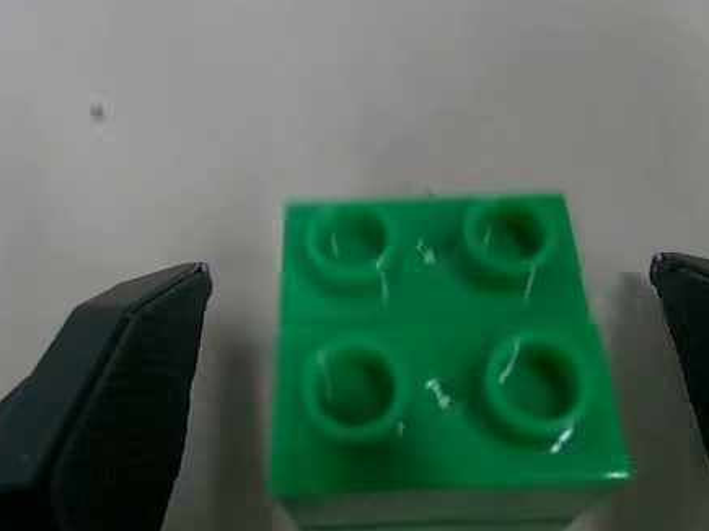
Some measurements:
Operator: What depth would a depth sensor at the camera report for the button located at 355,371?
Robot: I can't see the button here.
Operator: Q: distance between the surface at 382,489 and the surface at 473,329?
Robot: About 0.020m.
